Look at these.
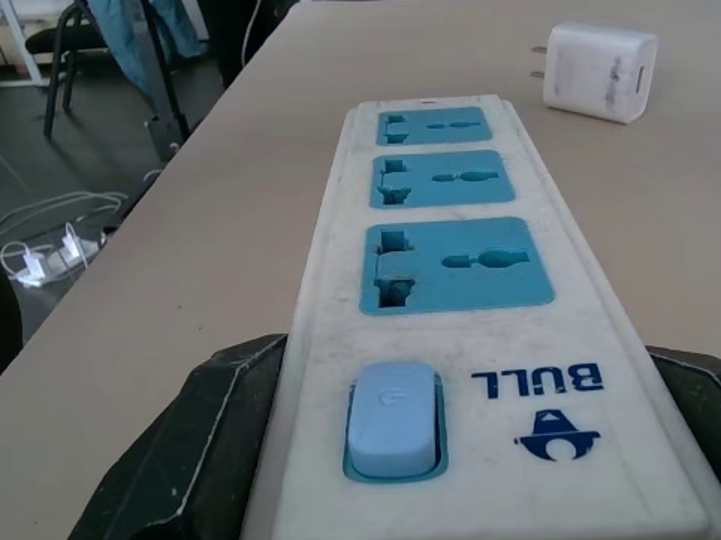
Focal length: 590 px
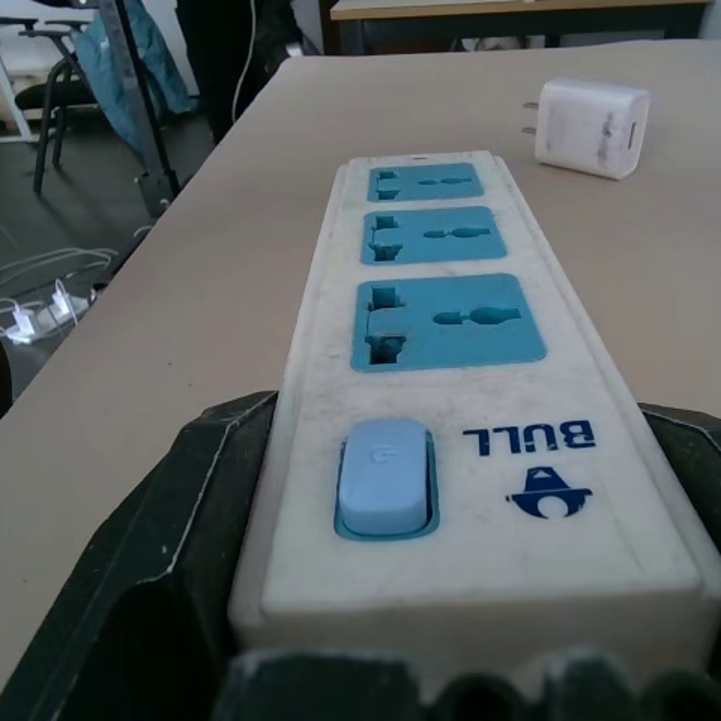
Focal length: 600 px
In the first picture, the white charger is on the right.
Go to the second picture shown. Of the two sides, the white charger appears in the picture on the right.
